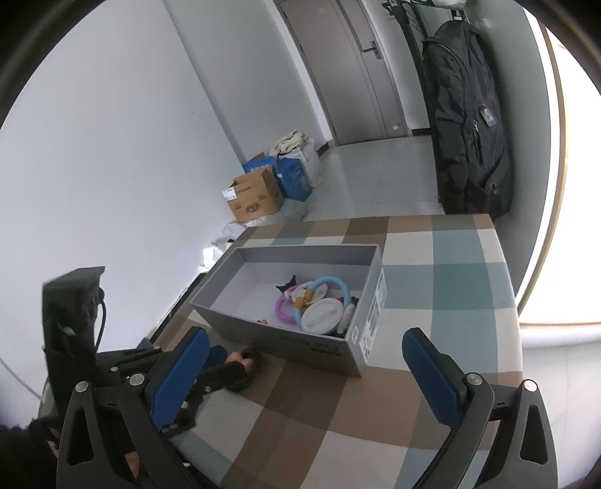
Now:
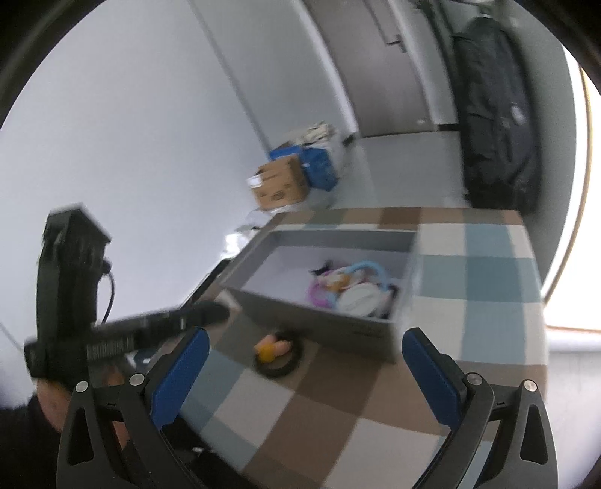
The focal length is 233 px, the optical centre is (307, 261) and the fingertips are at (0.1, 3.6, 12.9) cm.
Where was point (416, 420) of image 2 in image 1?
[383, 432]
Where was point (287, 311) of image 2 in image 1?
[253, 329]
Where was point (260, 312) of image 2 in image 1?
[228, 330]
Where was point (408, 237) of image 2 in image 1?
[370, 251]
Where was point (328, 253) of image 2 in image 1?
[294, 268]
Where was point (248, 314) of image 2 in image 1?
[217, 332]
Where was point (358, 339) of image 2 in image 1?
[321, 356]
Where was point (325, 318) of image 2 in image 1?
[286, 336]
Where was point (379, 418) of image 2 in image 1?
[346, 431]
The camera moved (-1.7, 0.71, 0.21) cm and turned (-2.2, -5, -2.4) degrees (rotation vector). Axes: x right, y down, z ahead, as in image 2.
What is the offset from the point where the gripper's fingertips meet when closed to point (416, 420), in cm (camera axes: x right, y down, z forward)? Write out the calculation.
In image 1: (383, 432)
Lens distortion: too large to triangulate
Estimated depth ~ 12.6 cm
Right of the camera ~ 8.0 cm
Down from the camera ~ 11.6 cm
From the fingertips = (right, down, depth) - fingertips = (8.0, 11.6, 12.6) - (0.1, 3.6, 12.9) = (7.9, 8.0, -0.3) cm
Between the fingers? no
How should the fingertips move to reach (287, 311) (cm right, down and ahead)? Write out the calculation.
In image 1: (253, 329)
Lens distortion: too large to triangulate
Estimated depth ~ 19.3 cm
Right of the camera = (x - centre x) * depth / focal length = (287 - 307) * 19.3 / 233 = -1.7 cm
Down from the camera = (y - centre y) * depth / focal length = (311 - 261) * 19.3 / 233 = 4.1 cm
From the fingertips = (right, down, depth) - fingertips = (-1.7, 4.1, 19.3) - (0.1, 3.6, 12.9) = (-1.8, 0.5, 6.4) cm
Between the fingers? no
